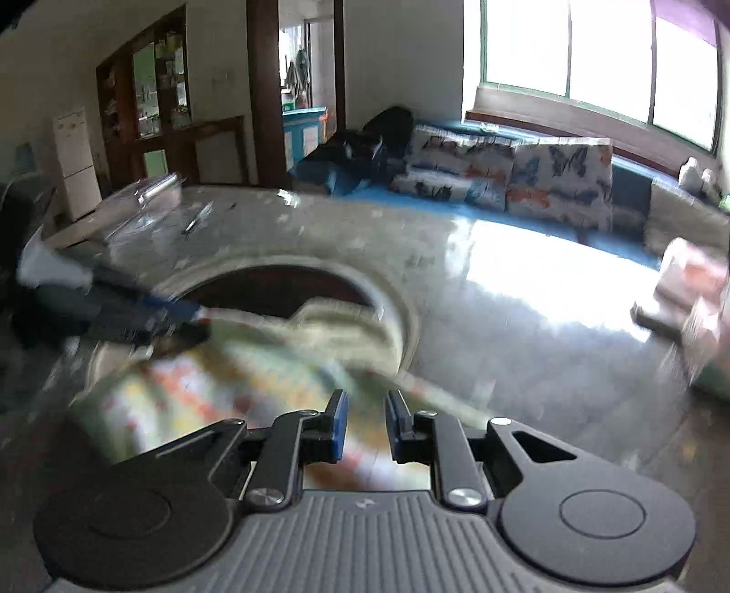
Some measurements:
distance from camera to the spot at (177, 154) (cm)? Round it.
Estimated at 257 centimetres.
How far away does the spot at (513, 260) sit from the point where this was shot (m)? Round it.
It's 0.40 metres away.
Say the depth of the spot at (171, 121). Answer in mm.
It's roughly 2247 millimetres from the lens.
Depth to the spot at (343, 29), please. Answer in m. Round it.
It's 1.62 metres away.
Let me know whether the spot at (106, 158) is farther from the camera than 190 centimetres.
yes
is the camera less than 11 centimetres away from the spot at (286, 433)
yes
